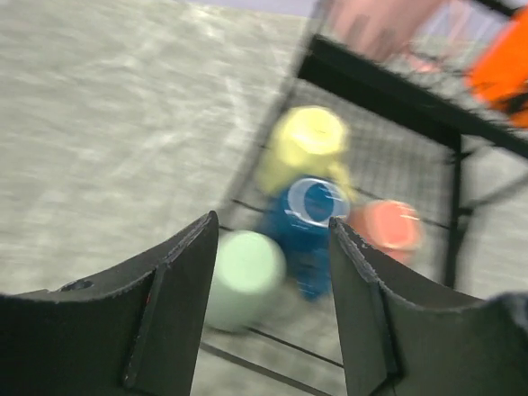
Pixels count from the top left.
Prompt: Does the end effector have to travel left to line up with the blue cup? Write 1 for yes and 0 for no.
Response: 0

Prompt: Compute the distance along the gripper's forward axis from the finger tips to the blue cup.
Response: 0.088 metres

